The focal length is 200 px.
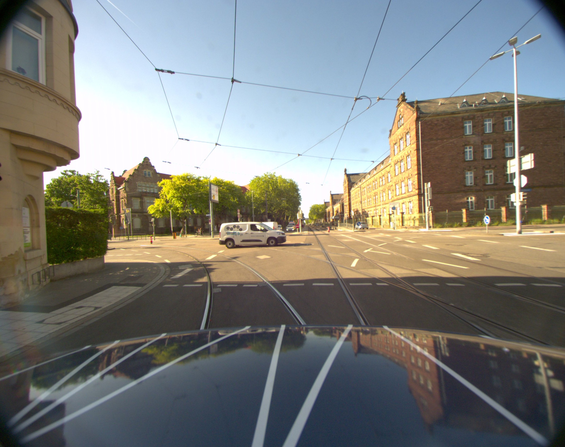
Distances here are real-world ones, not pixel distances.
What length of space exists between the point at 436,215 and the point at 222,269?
34.4 metres

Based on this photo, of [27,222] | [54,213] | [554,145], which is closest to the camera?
[27,222]

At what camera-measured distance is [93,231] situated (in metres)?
7.57

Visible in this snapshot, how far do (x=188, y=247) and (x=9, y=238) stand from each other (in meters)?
12.9

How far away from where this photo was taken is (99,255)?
786cm

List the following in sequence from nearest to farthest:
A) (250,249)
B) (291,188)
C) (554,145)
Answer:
(250,249) → (554,145) → (291,188)

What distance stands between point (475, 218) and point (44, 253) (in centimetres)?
4310

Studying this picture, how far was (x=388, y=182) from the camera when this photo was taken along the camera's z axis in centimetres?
4450

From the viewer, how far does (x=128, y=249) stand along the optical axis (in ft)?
58.8

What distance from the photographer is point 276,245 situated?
1347 cm

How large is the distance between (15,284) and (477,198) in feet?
143

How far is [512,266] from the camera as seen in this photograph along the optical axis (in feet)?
21.4

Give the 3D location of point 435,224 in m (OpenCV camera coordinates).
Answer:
(21.72, -0.14, 28.43)

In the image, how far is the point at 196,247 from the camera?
16993mm

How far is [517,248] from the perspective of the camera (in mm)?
9876

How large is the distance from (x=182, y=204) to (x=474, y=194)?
2096 inches

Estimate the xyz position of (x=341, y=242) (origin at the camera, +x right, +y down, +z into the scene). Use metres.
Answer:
(4.57, 1.31, 15.58)

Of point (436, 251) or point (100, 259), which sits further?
point (436, 251)

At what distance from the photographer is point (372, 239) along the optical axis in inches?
656

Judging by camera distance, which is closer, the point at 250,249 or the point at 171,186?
the point at 250,249

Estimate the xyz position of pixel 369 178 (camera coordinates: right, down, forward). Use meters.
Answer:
(24.92, -13.52, 57.30)

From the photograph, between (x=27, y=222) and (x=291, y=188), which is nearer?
(x=27, y=222)

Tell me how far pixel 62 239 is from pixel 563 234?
2805 cm
